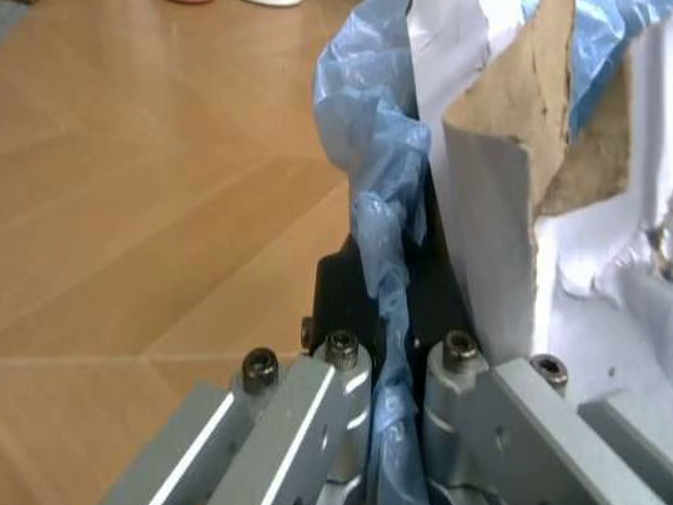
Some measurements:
### What distance separates the spot at [68, 493] from the camera?
~41.9 centimeters

### i need the depth for the spot at [131, 313]
~55.8 centimeters

### From where the camera sits, does the spot at [125, 49] lie nearer than the spot at [6, 183]? (Y/N)
N

### Estimate how far from the lens the spot at [85, 134] is.
~76.0 centimeters

